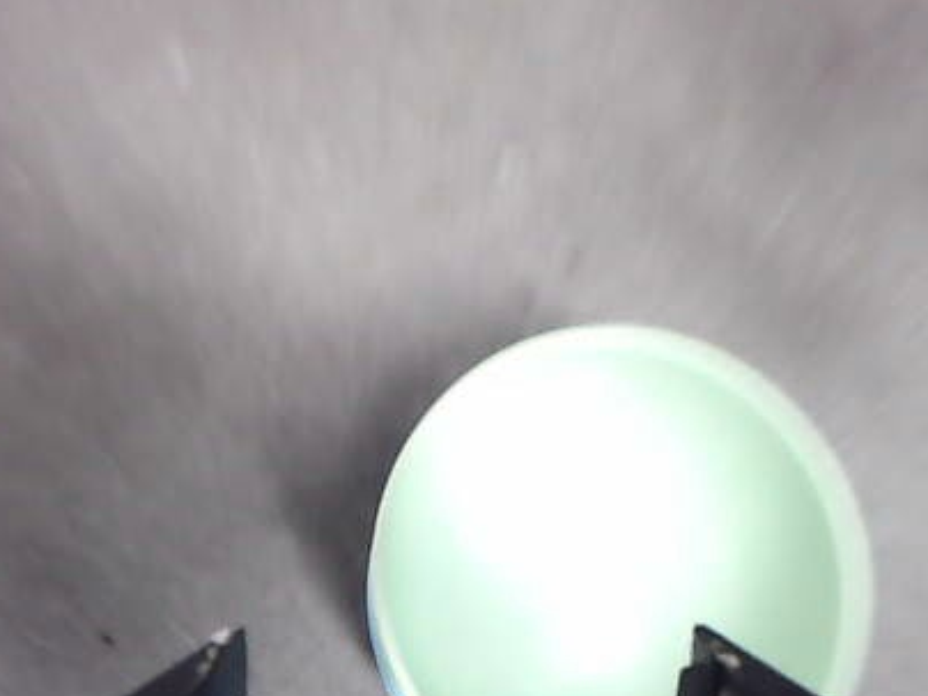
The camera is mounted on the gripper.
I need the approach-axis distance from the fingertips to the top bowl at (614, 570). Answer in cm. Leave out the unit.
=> 21.0
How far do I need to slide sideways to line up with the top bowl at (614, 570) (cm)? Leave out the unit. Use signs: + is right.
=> 5.1
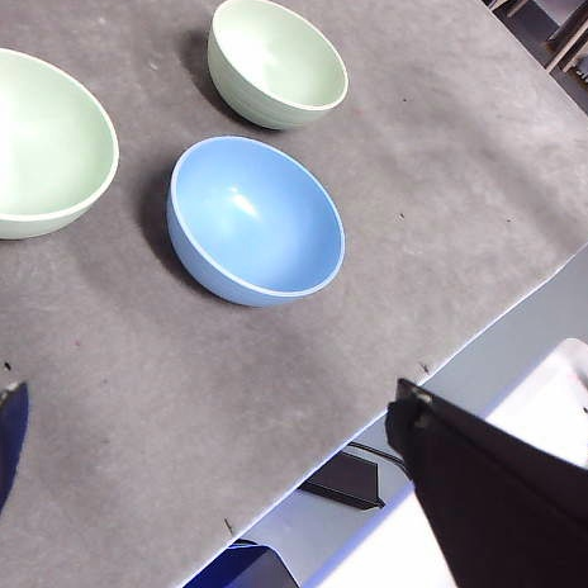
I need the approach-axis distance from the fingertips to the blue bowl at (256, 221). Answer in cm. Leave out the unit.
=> 33.6
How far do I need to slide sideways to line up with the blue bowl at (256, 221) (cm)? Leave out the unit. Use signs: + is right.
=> 3.7
